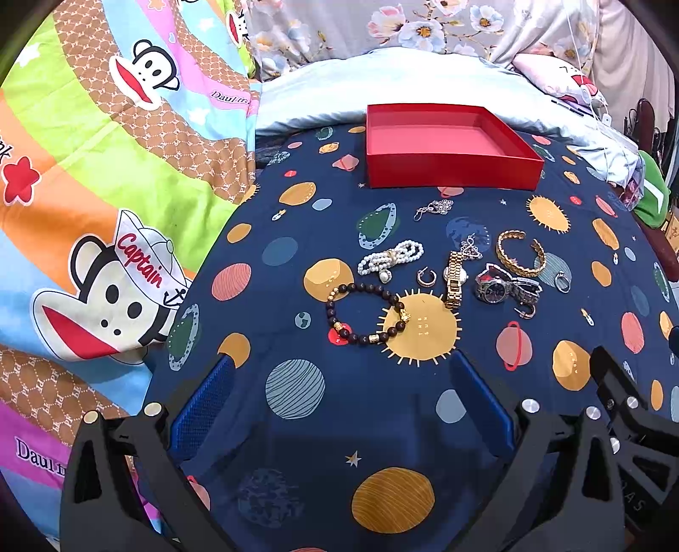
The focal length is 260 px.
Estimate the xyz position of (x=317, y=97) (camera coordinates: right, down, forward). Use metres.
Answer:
(-0.056, -0.439, 0.534)

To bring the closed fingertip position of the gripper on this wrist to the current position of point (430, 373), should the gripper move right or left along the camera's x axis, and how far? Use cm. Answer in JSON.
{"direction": "right", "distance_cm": 6.6}

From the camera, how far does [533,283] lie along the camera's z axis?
0.623ft

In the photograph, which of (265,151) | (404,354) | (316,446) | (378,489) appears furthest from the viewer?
(265,151)

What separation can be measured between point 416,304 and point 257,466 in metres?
0.18

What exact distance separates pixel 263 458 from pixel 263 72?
1.42 m

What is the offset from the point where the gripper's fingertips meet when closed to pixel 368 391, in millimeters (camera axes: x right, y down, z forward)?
(20, 48, 43)

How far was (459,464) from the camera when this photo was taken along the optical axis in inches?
5.02

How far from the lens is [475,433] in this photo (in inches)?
5.44

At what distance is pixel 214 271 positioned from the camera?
10.85 inches

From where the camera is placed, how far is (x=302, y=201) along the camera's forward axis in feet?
1.08

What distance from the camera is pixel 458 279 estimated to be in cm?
21.2

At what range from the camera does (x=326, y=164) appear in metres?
0.38

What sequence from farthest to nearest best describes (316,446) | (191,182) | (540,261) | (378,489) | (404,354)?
(191,182)
(540,261)
(404,354)
(316,446)
(378,489)

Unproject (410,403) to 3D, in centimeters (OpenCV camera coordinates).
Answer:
(4.9, 8.9, 16.3)

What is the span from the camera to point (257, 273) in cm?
26.2

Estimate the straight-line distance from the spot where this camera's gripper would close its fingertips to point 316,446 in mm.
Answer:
87

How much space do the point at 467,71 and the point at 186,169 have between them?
1.07 meters

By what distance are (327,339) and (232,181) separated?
364 millimetres

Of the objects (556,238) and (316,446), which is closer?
(316,446)

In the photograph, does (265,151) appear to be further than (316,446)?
Yes

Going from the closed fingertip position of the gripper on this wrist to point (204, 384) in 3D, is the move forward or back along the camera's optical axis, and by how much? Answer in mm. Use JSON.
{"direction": "back", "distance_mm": 49}

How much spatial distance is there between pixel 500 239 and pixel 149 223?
423mm

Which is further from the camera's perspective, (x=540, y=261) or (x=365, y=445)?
(x=540, y=261)

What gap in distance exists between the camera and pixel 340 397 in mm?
174

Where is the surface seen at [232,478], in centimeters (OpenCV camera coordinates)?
(-8.0, 15.2, 13.9)

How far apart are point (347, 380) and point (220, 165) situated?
0.44 meters
